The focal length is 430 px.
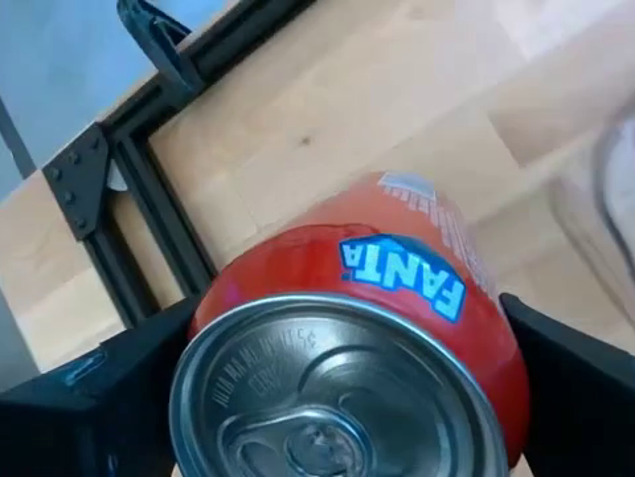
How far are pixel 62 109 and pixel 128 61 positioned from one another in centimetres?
27.7

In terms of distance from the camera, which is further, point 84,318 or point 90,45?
point 90,45

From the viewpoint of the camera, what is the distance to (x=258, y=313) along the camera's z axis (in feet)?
0.223

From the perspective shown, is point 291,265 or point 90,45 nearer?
point 291,265

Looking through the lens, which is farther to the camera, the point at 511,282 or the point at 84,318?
the point at 84,318

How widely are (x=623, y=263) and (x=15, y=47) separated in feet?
5.341

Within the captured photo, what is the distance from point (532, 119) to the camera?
0.732 ft

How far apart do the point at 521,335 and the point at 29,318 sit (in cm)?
37.8

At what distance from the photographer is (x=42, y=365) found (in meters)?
0.336

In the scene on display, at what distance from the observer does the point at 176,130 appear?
11.16 inches

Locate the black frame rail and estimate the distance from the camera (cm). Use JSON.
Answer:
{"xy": [147, 199], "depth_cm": 27.5}

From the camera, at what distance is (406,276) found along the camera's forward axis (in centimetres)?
6.9

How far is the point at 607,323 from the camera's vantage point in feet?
0.724

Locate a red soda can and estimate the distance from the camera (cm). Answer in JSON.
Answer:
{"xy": [392, 278], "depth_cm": 6.9}

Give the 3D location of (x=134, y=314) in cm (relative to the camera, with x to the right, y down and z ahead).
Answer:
(-12.5, 5.2, 28.2)

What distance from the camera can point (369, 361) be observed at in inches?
2.64

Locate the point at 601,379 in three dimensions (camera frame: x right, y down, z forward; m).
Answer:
(0.043, 0.021, 0.067)

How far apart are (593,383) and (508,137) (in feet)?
0.604

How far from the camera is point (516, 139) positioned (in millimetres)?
226
